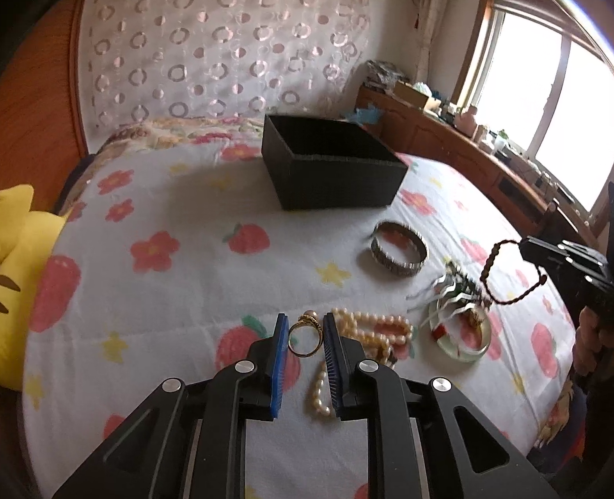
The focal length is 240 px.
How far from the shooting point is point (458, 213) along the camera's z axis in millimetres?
304

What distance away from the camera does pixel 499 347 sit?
156mm

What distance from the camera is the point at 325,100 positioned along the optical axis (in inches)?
72.77

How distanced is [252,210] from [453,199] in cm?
31.7

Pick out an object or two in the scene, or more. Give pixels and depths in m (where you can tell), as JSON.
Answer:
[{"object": "bed", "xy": [181, 276], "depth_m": 0.153}, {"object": "braided cord bracelet", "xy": [502, 274]}, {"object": "gold ring", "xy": [303, 339]}]

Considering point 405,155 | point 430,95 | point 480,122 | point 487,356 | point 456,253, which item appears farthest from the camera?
point 430,95

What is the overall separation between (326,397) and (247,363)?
0.067 meters

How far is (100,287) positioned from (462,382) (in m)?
0.281

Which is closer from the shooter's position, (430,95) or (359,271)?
(359,271)

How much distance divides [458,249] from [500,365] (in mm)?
143

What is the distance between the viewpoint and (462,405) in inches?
2.00

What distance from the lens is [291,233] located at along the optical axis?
0.203 metres

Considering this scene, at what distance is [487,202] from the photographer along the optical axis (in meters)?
0.383

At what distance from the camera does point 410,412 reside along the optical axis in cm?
6.2

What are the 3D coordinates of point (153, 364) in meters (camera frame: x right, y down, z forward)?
(-0.090, 0.066, 0.107)

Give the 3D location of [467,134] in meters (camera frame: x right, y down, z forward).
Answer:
(1.138, -0.831, 1.282)

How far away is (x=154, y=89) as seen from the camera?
49.37 inches

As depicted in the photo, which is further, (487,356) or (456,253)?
(456,253)
